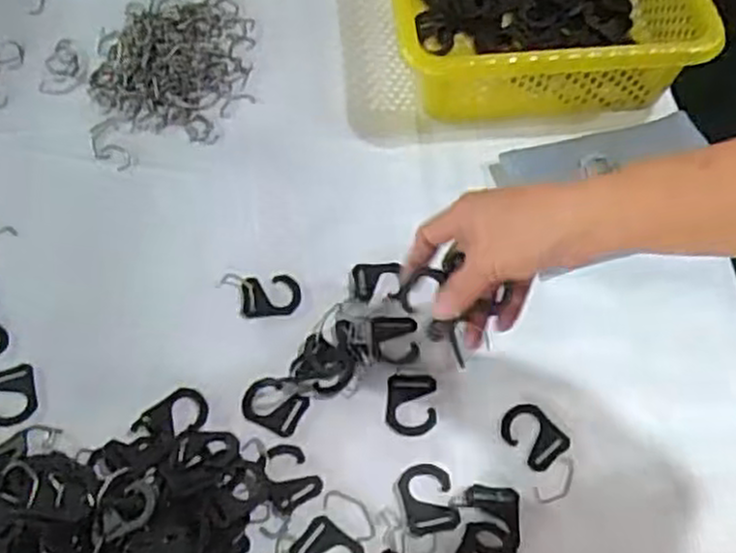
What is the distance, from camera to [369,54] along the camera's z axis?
71.7 centimetres

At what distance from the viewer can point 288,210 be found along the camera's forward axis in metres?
0.618

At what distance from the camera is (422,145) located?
2.142ft

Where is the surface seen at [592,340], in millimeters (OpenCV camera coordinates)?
(164, 47, 561)

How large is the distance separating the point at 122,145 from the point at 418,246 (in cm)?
31.2

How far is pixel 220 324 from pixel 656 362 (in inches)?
12.61

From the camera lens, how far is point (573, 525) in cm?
49.4

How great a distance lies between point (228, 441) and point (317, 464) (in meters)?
0.063

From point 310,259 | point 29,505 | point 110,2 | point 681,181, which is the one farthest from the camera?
point 110,2

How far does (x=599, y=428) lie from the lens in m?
0.531

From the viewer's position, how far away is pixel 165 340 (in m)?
0.566

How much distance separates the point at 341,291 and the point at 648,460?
0.804 ft

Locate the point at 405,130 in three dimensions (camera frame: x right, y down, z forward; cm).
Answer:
(3.3, -12.7, 66.1)

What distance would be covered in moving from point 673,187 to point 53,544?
15.82 inches

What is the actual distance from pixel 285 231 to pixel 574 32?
13.35 inches

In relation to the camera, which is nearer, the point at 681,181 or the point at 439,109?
the point at 681,181

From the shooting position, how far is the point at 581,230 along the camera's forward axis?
15.58 inches

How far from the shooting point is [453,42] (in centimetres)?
71.1

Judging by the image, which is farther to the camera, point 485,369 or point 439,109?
point 439,109

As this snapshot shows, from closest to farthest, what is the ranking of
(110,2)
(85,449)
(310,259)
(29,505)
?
(29,505), (85,449), (310,259), (110,2)

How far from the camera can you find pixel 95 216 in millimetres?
618

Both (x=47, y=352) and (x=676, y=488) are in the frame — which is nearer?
(x=676, y=488)

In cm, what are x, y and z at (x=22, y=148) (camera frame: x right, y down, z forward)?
(-30.1, -11.1, 65.4)
